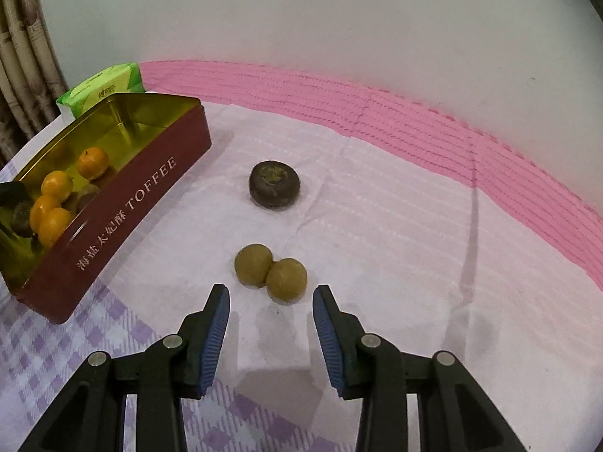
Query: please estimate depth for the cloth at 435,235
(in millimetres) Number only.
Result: 179
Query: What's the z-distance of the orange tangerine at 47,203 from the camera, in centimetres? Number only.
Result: 18.1
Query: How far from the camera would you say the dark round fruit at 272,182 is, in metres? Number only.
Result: 0.192
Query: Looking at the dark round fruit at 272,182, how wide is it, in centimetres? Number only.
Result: 3.8
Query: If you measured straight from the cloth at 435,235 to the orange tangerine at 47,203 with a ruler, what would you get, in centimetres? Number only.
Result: 34.7
